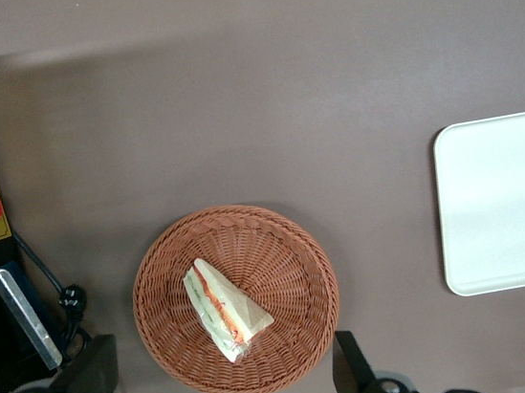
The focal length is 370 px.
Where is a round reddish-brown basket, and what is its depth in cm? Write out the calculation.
Location: (265, 253)
Edges: (134, 301), (338, 301)
Size in the image = 338 - 134 = 204 px
True size ≈ 28.9 cm
Distance from the camera = focal length × true size / size in the image = 370 × 28.9 / 204 = 52.4 cm
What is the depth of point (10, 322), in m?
0.50
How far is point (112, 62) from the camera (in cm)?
51.9
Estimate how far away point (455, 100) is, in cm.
53.2
